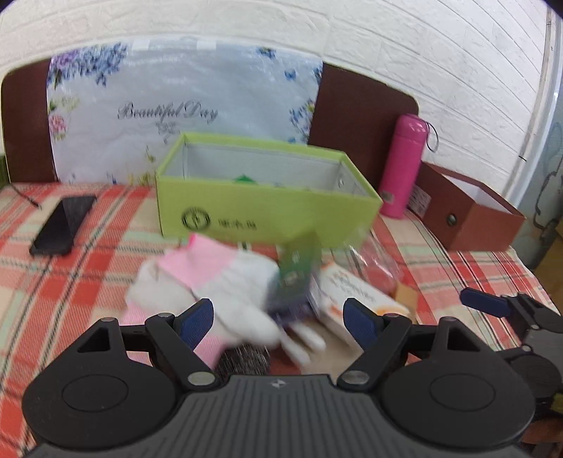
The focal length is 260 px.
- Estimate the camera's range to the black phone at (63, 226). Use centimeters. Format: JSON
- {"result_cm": 27.7}
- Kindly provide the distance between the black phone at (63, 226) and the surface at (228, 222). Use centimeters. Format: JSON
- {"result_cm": 24.5}
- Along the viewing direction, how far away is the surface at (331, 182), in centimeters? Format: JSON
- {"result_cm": 46.3}
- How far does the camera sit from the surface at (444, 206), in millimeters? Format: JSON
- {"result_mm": 425}
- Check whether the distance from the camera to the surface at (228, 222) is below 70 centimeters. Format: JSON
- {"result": true}
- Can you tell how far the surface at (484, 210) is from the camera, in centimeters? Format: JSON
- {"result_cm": 36.2}
